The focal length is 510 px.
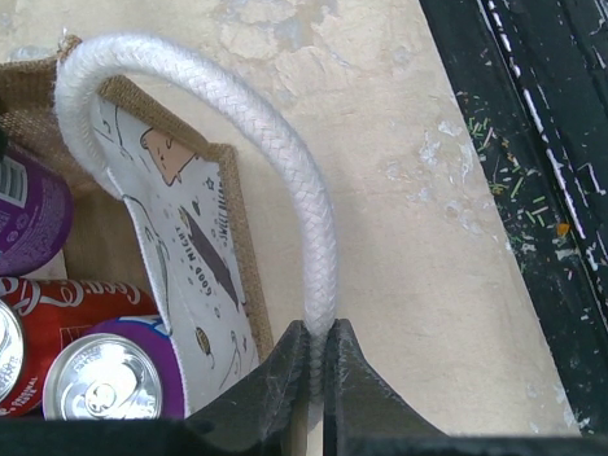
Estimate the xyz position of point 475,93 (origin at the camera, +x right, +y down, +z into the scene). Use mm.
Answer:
(113, -89, 328)

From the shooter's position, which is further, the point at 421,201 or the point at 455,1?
the point at 455,1

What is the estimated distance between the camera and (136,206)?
7.78 inches

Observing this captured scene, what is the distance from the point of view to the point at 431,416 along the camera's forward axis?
0.289 m

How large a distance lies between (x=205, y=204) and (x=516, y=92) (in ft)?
0.688

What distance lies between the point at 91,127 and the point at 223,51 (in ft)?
0.691

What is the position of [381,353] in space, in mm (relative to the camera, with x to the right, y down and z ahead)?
(47, 76, 301)

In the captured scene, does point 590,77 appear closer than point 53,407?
No

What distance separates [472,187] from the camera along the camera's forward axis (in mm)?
303

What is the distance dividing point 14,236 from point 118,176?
0.228 ft

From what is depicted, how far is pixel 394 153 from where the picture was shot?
0.317 metres

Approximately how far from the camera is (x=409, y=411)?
73mm

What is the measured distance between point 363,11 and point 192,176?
161 mm

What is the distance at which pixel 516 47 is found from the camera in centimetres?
30.6

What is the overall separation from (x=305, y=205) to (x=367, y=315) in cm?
20.0

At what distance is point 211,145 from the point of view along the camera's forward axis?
33.0cm

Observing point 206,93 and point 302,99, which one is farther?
point 302,99

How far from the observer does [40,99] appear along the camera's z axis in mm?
211

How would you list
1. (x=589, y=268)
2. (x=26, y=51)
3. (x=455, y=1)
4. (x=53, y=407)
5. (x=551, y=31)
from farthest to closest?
(x=26, y=51)
(x=455, y=1)
(x=551, y=31)
(x=589, y=268)
(x=53, y=407)

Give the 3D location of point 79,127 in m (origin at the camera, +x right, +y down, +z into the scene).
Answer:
(-0.067, -0.030, 0.159)

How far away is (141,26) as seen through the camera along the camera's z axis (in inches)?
14.61

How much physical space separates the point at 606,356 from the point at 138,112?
0.291 meters

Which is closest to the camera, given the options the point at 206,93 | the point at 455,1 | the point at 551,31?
the point at 206,93
